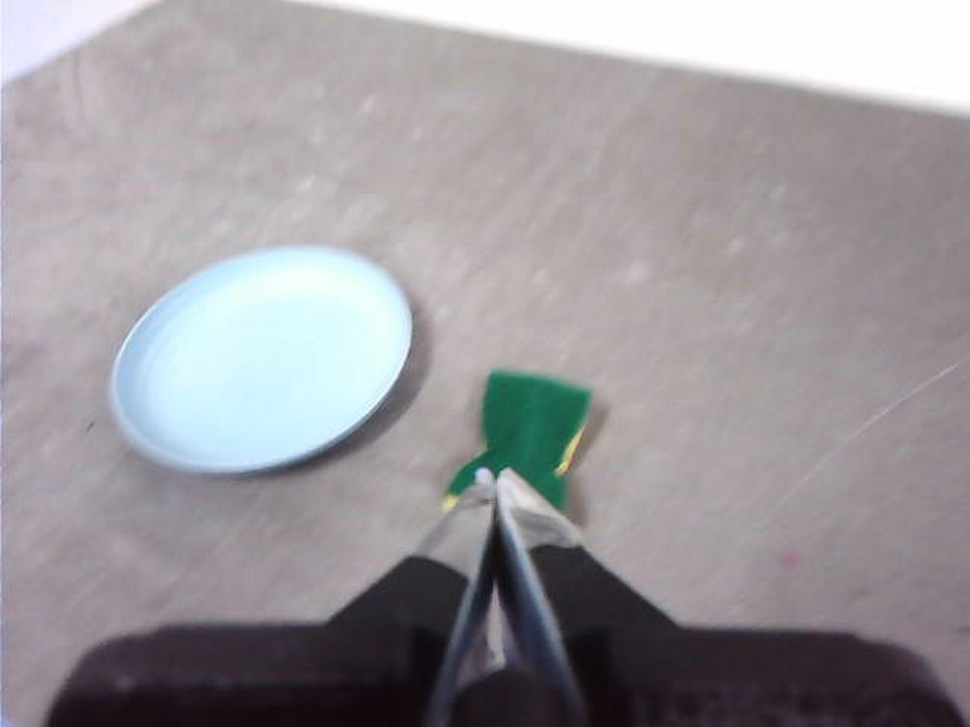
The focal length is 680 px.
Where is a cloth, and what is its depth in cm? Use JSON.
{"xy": [531, 424], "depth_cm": 41.0}
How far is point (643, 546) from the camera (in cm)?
39.4
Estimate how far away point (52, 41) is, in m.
0.859
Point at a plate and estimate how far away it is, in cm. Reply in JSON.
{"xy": [262, 358], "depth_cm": 49.5}
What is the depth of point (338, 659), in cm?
5.4
